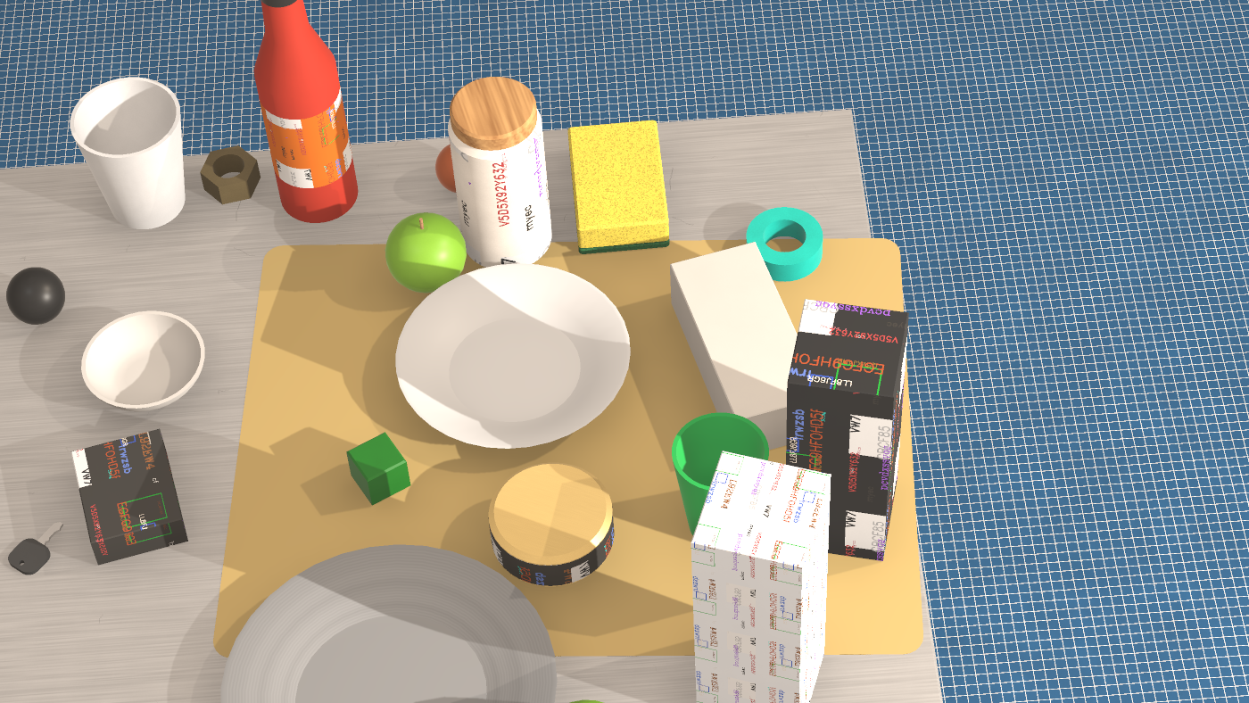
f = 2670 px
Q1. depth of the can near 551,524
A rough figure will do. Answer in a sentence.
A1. The can near 551,524 lies at roughly 1.8 m from the camera.

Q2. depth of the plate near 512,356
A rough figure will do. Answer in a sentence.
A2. The plate near 512,356 lies at roughly 1.9 m from the camera.

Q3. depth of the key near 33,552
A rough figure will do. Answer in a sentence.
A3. The key near 33,552 lies at roughly 1.9 m from the camera.

